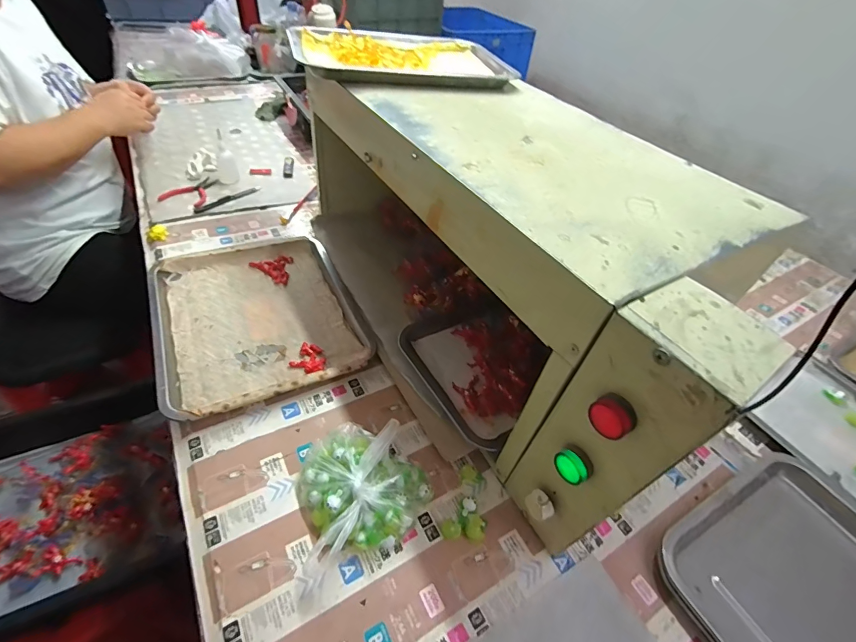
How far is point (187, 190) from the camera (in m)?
0.78
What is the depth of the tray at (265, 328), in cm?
57.7
